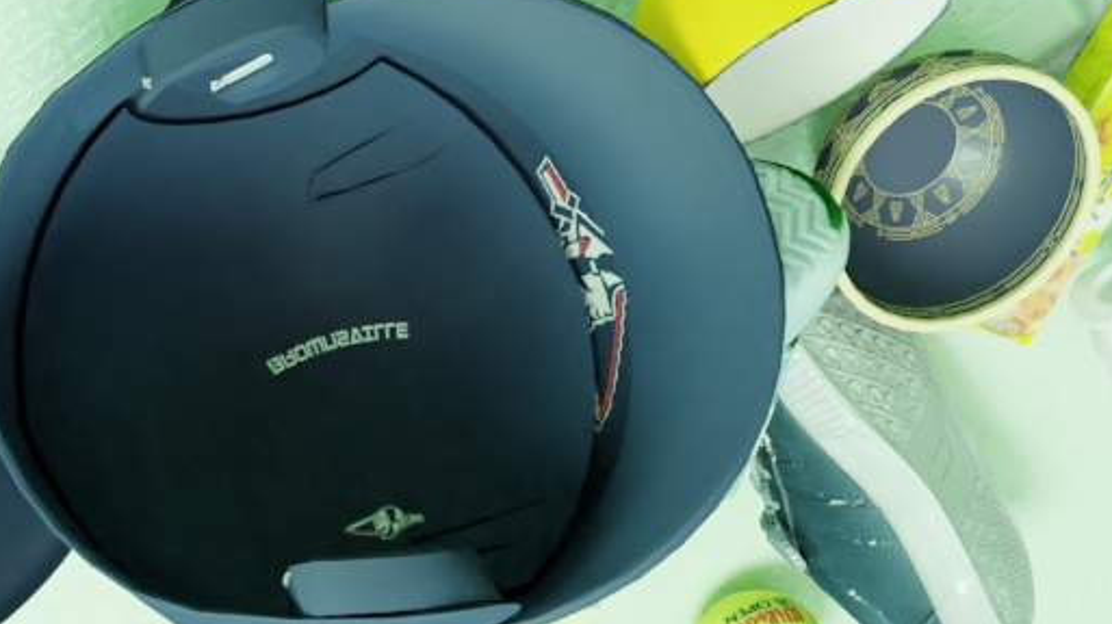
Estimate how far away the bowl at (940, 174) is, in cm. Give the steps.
Edge pixels: (813, 172), (1102, 172)
Real size ≈ 11.6 cm
Size in pixels = 1102 - 813 = 289 px
Focal length ≈ 1990 px
Distance from the camera = focal length × real size / size in pixels = 1990 × 11.6 / 289 = 79.9 cm
